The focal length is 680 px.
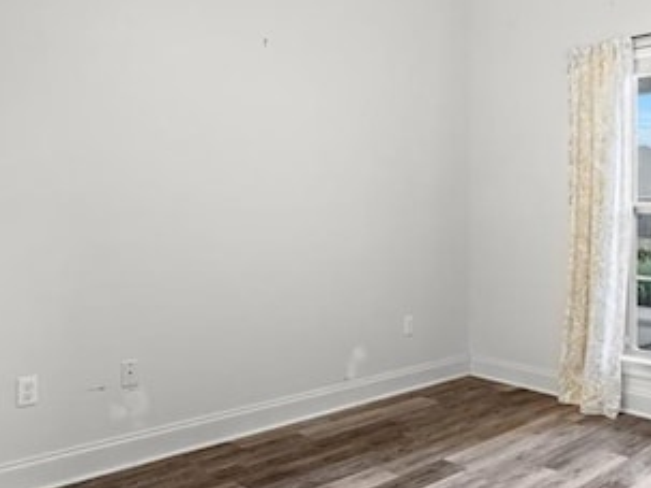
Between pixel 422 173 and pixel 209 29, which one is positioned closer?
pixel 209 29

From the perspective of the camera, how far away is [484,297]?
4.70 meters

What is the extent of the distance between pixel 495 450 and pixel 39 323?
2.16 meters

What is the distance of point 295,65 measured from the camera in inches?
150

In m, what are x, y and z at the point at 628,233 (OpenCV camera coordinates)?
(1.78, -0.06, 3.78)

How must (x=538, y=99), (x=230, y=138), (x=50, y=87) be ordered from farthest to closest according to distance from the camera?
(x=538, y=99) → (x=230, y=138) → (x=50, y=87)

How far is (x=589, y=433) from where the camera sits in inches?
138

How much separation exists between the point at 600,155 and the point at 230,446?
8.57ft

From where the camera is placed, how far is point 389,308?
4331mm

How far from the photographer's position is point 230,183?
3.59 m

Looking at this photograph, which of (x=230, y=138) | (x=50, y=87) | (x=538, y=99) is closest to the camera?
(x=50, y=87)

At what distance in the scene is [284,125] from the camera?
3.79 m

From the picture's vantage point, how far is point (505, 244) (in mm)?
4544

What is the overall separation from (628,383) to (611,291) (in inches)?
21.8

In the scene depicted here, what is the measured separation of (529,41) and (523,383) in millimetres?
2277

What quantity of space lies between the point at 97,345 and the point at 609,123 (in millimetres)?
2972

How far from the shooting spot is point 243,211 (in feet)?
12.0

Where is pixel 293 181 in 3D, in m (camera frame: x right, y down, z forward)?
(-0.16, -0.35, 3.83)

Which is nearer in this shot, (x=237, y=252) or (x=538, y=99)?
(x=237, y=252)

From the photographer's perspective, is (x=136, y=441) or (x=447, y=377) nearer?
(x=136, y=441)

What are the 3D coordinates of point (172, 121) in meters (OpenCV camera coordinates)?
(-0.72, -0.59, 3.38)

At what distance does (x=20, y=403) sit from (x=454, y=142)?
10.00ft

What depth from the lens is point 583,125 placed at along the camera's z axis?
3.95 metres
